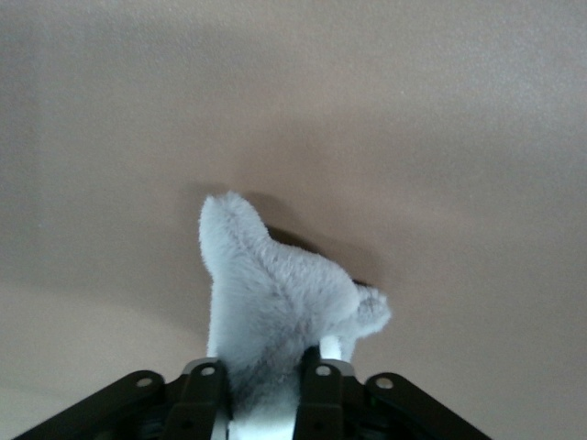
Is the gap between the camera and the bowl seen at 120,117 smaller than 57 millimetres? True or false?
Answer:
no bowl in this image
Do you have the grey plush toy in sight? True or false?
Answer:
true
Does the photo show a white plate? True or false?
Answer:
false
